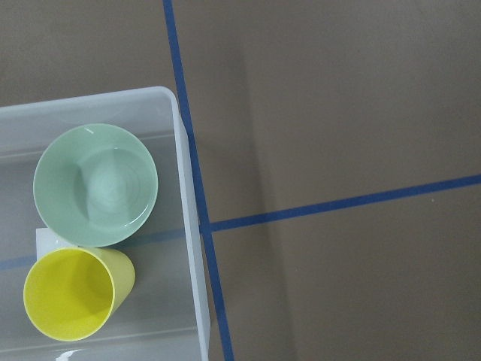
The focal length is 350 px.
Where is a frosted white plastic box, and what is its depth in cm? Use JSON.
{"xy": [161, 323], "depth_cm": 36.4}
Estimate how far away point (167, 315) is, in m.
0.365
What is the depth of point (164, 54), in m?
0.392
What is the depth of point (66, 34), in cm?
39.7
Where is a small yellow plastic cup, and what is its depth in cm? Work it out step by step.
Pixel: (76, 287)
Edge pixels: (41, 258), (109, 315)
Apparent size = √((109 - 41)² + (315 - 258)²) = 89 px
Actual size ≈ 8.4 cm
Distance = focal length · actual size / apparent size = 350 · 8.4 / 89 = 33.0 cm
